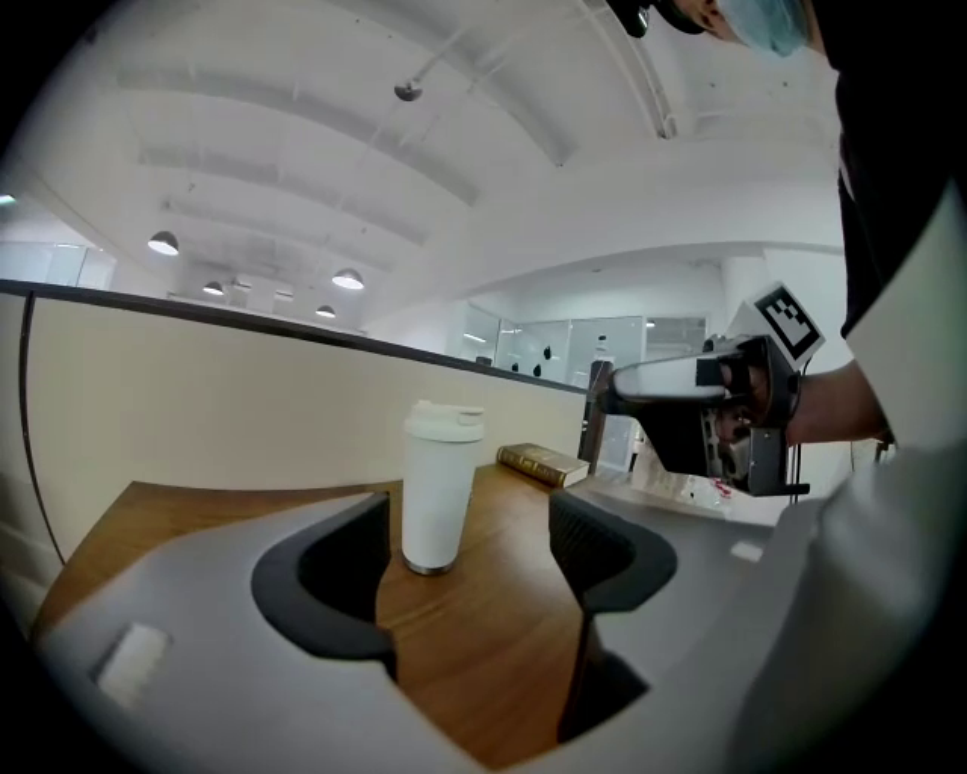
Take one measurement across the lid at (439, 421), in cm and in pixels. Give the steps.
Physical span ~ 7.5 cm
Edges: (409, 418), (484, 427)
Span in the image = sqrt((484 - 409)**2 + (427 - 418)**2) = 76 px
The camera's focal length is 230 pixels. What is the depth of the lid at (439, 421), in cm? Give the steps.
Distance from the camera = focal length * physical span / span in the image = 230 * 7.5 / 76 = 22.7 cm
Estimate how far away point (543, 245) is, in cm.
216.6
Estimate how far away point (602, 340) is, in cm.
166.4
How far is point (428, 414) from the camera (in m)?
0.21
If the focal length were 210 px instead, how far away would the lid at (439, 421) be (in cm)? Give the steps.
Distance from the camera = focal length * physical span / span in the image = 210 * 7.5 / 76 = 20.7 cm
